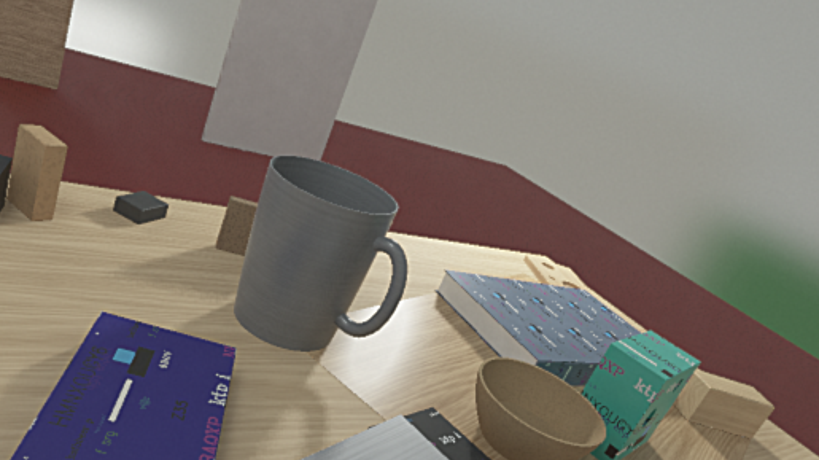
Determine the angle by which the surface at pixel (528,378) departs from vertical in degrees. 18 degrees
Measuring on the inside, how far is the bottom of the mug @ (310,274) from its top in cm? 10.2 centimeters
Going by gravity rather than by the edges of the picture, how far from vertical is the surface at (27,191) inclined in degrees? 0 degrees
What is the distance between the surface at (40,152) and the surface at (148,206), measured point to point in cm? 9.4 centimeters
